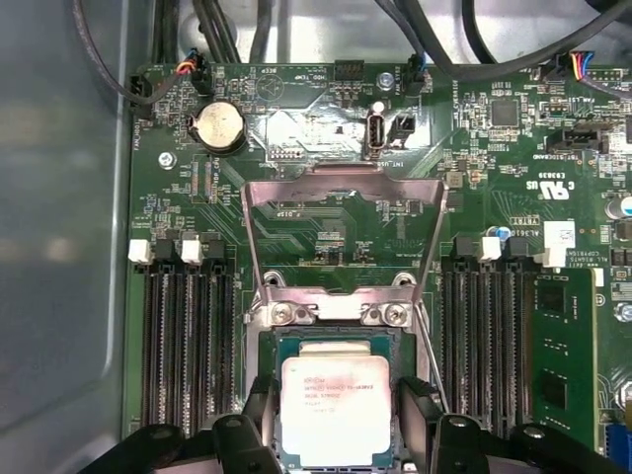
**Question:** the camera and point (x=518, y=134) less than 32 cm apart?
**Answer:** Yes

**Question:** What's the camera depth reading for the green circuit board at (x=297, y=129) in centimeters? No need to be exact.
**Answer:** 17 cm

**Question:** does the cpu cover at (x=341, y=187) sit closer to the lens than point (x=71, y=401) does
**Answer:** No

